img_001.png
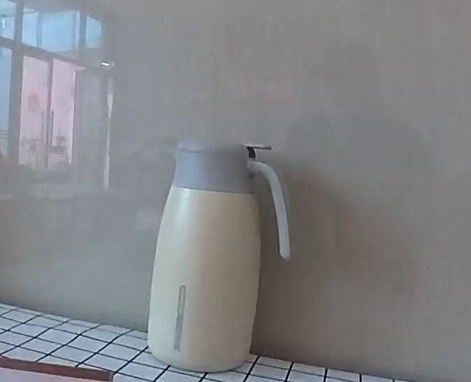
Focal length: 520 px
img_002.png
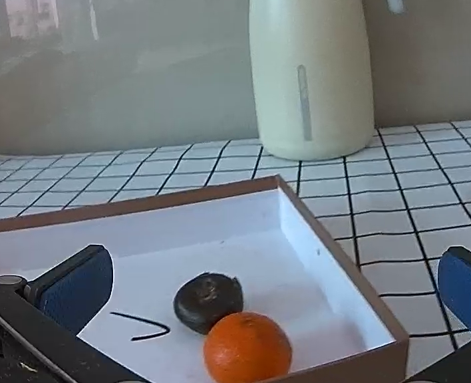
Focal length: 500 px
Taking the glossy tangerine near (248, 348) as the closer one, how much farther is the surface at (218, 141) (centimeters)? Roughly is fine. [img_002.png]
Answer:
45
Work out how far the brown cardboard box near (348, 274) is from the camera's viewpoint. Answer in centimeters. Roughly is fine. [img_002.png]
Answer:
26
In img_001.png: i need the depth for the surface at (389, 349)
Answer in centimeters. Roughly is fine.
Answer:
68
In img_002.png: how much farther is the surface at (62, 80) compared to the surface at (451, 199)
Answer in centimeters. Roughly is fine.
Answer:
27
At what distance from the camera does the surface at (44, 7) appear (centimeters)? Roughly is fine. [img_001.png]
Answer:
79
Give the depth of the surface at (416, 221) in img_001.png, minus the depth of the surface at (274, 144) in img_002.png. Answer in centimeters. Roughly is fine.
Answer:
12
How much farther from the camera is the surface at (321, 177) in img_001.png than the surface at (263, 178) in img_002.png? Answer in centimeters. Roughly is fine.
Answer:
31
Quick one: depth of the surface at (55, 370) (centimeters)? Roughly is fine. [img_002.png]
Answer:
7
